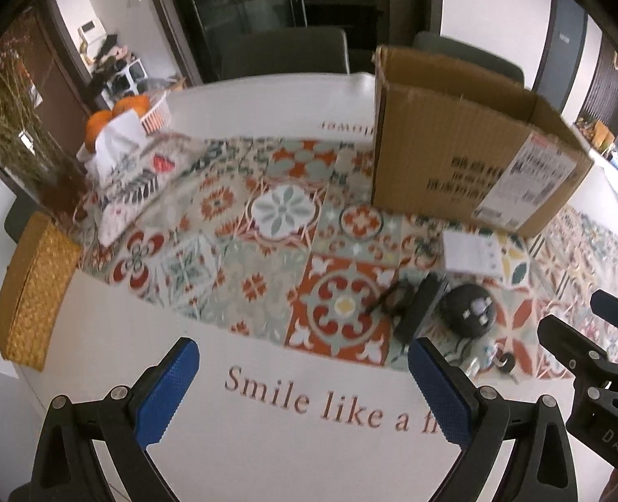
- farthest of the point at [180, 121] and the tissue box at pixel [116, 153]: point at [180, 121]
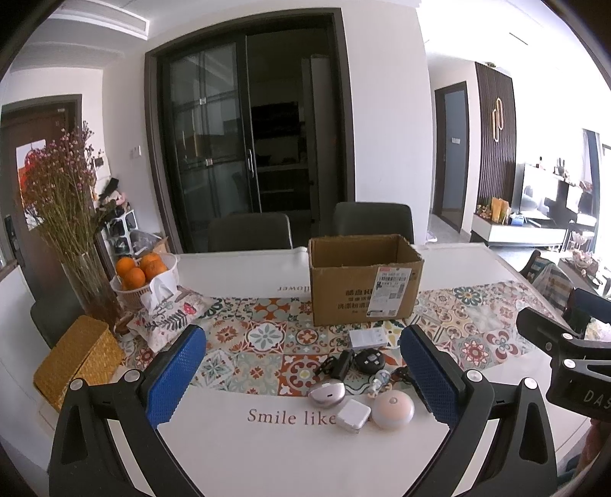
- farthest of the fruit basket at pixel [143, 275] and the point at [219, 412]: fruit basket at pixel [143, 275]
